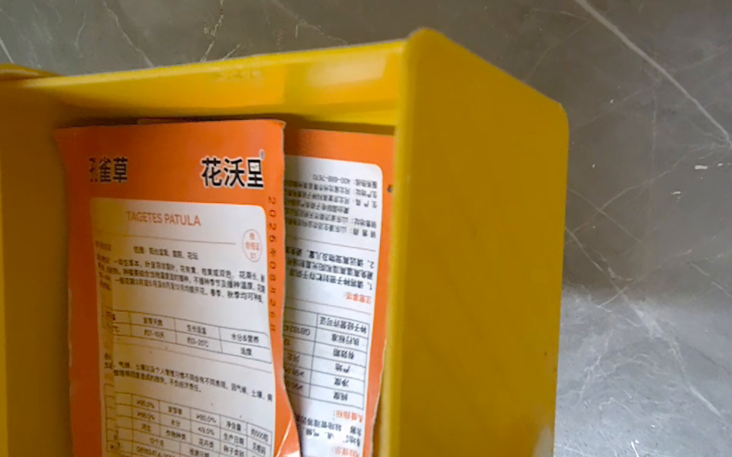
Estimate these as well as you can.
Where along the depth axis is pixel (x=710, y=136), counting from the camera?
~0.229 m.
Where along the depth axis is the seed bags at (x=179, y=373), counting from the camera?
~0.189 m.
Where along the depth axis is pixel (x=656, y=394), counting from the camera?
~0.251 m.
Where along the depth axis is pixel (x=696, y=102), counting from the camera?
~0.233 m.
Where along the depth axis is pixel (x=665, y=383), counting from the camera?
~0.248 m.
